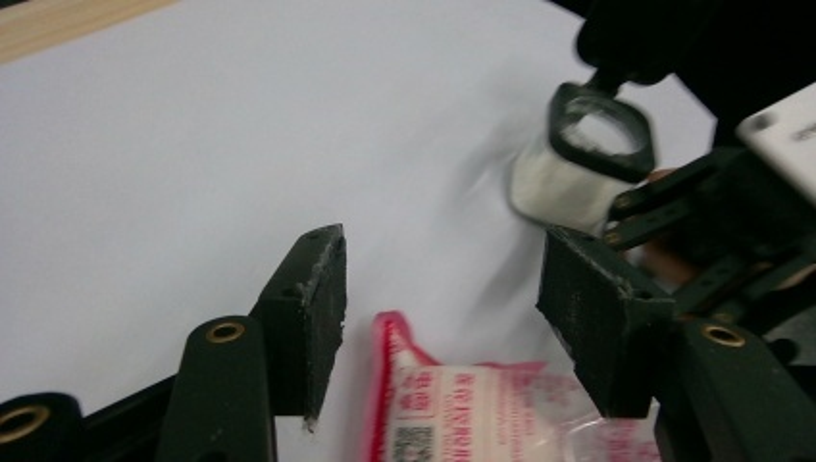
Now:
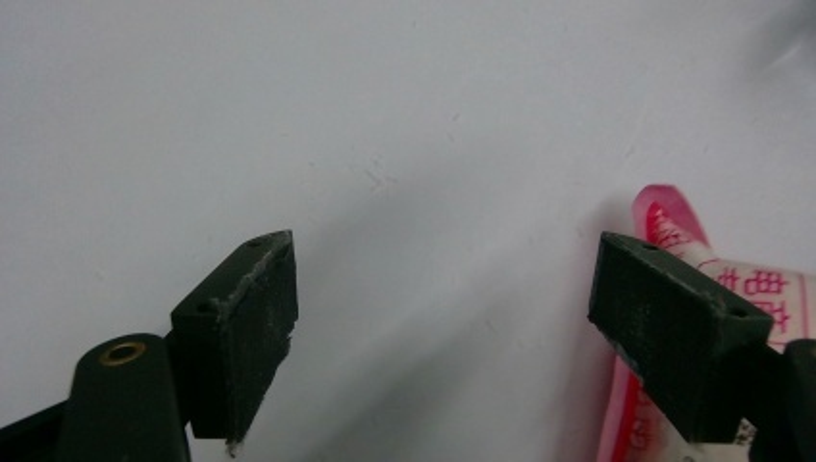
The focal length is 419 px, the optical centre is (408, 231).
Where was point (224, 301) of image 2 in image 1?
on the gripper
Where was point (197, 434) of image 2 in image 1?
on the gripper
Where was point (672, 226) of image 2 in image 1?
[397, 337]
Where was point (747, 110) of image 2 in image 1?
[457, 226]
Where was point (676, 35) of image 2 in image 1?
[413, 171]
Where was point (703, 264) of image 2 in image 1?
[399, 370]
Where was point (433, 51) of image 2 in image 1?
[231, 210]
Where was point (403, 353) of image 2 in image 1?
out of view
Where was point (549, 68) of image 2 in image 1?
[323, 212]
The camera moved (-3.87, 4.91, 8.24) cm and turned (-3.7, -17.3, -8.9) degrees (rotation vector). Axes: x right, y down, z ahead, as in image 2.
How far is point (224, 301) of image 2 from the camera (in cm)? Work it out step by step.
In image 1: it moves with the camera, so can't triangulate
Depth by eye: about 6.8 cm
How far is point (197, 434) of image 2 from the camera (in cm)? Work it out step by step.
In image 1: it moves with the camera, so can't triangulate
Depth by eye: about 7.0 cm
